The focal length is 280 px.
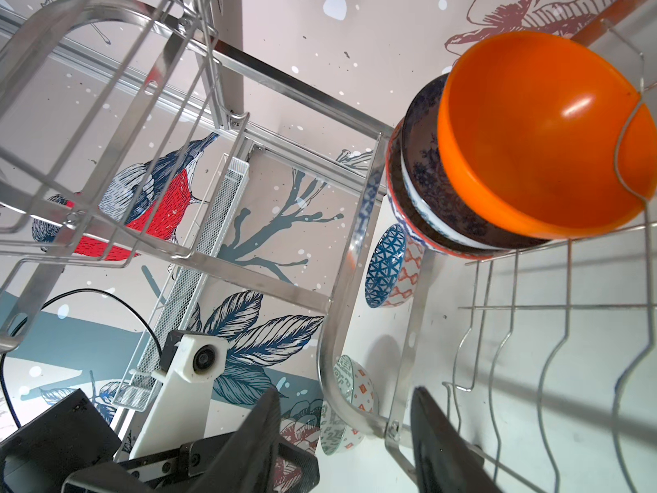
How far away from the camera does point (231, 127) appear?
64.7 centimetres

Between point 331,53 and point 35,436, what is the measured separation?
0.51 metres

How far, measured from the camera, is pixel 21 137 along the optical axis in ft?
1.94

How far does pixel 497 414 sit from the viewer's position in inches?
8.42

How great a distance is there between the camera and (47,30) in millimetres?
202

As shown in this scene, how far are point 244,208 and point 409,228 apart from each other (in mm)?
550

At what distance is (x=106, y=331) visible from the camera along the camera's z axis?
577 mm

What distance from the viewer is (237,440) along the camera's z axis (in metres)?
0.07

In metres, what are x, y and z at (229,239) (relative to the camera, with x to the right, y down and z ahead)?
(-0.224, -0.016, 0.652)

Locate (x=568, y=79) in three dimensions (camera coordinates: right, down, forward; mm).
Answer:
(136, -88, 146)

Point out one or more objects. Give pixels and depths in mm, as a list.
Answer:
- plain orange bowl (550, 137): 154 mm
- dark blue floral bowl (421, 171): 160 mm

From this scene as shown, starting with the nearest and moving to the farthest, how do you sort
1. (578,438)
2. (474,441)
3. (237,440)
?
1. (237,440)
2. (578,438)
3. (474,441)

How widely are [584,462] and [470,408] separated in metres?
0.09

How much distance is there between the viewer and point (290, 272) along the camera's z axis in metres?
0.67

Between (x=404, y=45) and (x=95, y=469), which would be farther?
(x=404, y=45)

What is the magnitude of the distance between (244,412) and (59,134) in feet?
2.19

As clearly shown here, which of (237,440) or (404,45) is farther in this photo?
(404,45)

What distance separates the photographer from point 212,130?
26.29 inches
